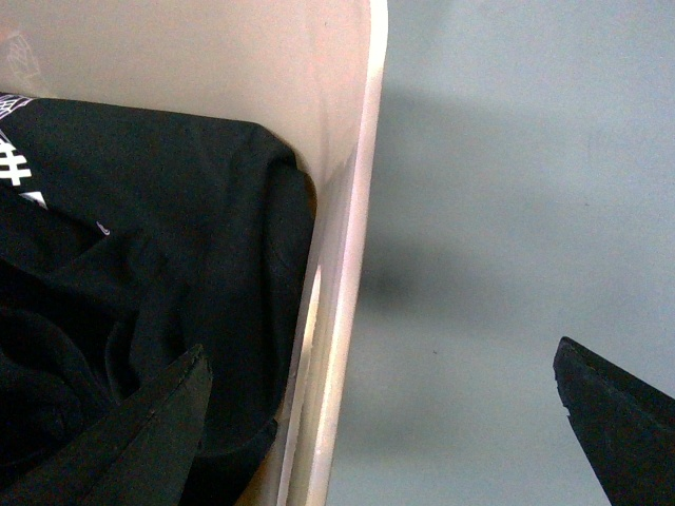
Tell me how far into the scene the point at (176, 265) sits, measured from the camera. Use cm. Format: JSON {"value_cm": 21.2}
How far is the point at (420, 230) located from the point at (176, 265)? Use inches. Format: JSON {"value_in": 7.1}
